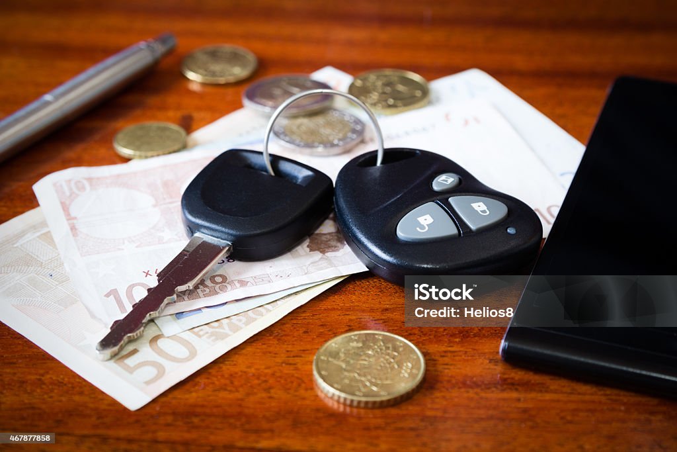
Question: I want to know how far the car key at (232, 226) is from the camera. Roughly is fine.
Answer: roughly 25 cm

Question: Distance of the gold coin at (368, 368) from the lens? Roughly is fine.
Answer: roughly 22 cm

Question: Measure how far the car key at (232, 226) and the gold coin at (368, 368) are from each other. Roughly is fine.
Answer: roughly 5 cm

